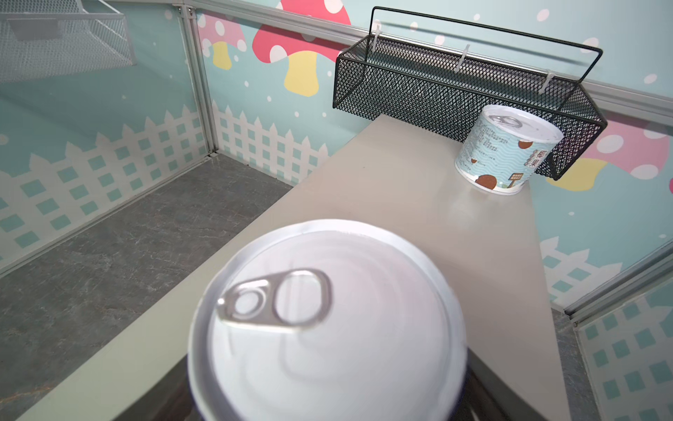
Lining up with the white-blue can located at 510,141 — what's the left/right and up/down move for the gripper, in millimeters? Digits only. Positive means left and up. (-173, 35)
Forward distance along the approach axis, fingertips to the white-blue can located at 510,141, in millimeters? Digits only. 160
